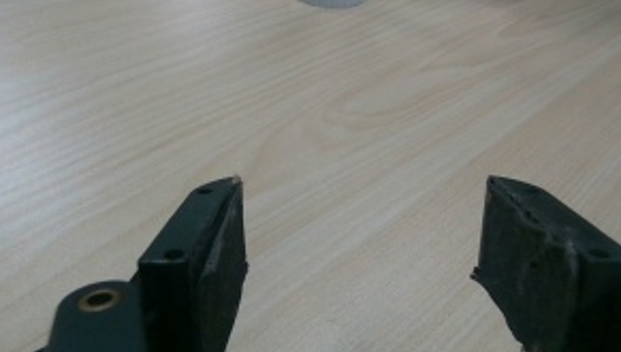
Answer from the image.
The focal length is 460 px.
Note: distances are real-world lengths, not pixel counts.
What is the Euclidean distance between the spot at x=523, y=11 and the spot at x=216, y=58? About 24.6 centimeters
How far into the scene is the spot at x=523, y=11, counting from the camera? About 36.1 centimeters
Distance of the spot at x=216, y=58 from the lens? About 28.9 centimeters
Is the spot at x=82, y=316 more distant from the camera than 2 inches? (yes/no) Yes
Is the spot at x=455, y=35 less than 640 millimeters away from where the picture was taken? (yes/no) Yes
